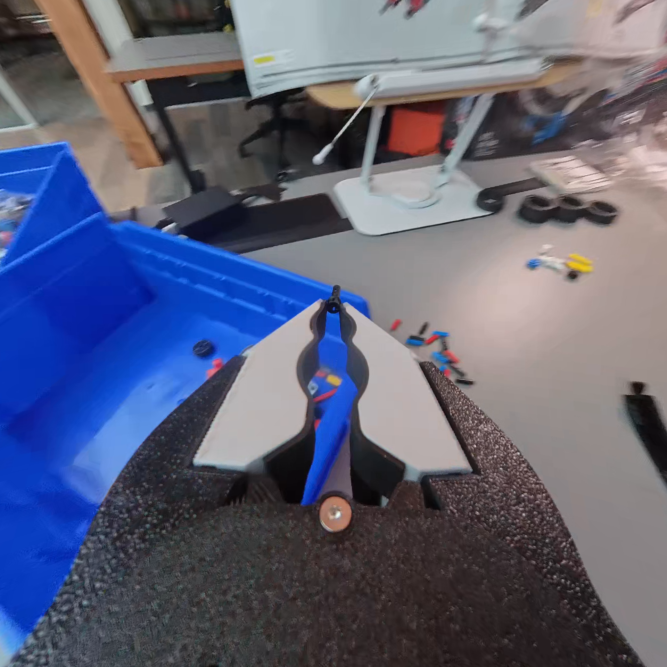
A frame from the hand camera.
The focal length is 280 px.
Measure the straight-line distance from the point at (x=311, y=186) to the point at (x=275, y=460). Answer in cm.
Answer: 51.7 centimeters
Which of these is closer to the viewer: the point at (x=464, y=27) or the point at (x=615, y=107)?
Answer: the point at (x=464, y=27)
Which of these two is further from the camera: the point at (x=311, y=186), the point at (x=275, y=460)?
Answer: the point at (x=311, y=186)
